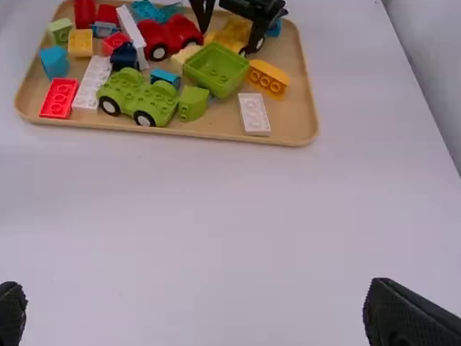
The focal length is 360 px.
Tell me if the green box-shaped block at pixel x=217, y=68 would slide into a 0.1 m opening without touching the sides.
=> yes
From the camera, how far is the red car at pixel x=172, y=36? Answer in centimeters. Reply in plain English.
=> The red car at pixel x=172, y=36 appears at a camera distance of 50.5 cm.
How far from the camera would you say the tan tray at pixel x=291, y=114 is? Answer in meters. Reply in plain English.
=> The range from the camera to the tan tray at pixel x=291, y=114 is 0.472 m.
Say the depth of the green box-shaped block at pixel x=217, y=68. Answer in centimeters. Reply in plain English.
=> The estimated depth of the green box-shaped block at pixel x=217, y=68 from the camera is 47.7 cm.
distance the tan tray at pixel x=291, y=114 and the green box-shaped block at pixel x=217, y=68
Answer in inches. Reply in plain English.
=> The tan tray at pixel x=291, y=114 and the green box-shaped block at pixel x=217, y=68 sit about 4.6 in from each other.
